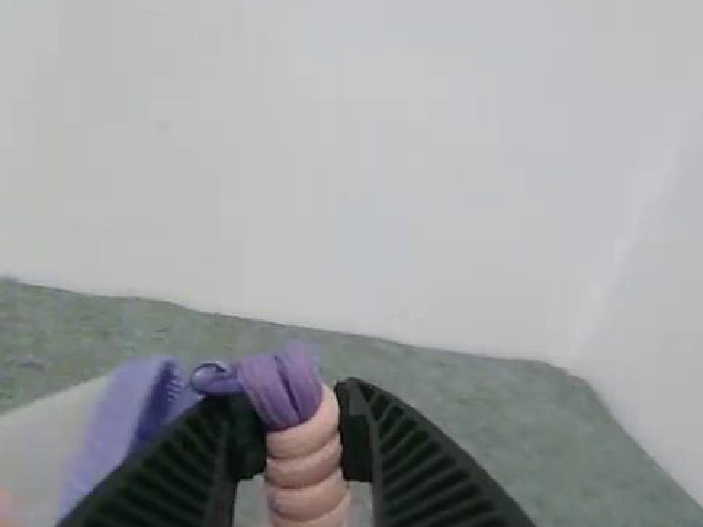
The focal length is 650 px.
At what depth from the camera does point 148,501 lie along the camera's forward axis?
0.290 ft

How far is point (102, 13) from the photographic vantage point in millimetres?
398

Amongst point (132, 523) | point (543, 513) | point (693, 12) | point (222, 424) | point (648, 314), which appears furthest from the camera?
point (648, 314)

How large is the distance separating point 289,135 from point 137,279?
154mm

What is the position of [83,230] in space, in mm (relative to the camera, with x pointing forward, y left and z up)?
(453, 185, 23)

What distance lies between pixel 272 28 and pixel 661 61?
1.029 feet

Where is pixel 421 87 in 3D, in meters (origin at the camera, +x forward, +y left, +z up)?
(0.478, -0.051, 0.128)

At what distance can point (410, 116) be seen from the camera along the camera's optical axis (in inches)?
19.15

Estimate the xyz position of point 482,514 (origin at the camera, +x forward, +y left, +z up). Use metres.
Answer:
(0.086, -0.017, -0.033)

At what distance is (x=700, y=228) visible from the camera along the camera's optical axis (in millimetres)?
540

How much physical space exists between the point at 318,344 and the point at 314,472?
16.19 inches

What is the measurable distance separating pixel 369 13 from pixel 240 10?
3.42 inches

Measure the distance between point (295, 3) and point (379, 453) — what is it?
38.5cm

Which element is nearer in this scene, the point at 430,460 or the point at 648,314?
the point at 430,460

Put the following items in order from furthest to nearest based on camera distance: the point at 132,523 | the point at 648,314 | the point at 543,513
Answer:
the point at 648,314 → the point at 543,513 → the point at 132,523

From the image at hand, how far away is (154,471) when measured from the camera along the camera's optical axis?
0.311ft

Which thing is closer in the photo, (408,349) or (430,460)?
(430,460)

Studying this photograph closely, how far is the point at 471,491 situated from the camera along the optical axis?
9.0cm

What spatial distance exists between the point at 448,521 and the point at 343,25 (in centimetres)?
40.7

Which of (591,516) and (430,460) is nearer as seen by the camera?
(430,460)

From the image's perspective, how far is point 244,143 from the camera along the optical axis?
1.510ft

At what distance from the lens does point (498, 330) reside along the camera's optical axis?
0.61 m

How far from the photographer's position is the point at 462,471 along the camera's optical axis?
3.65 inches
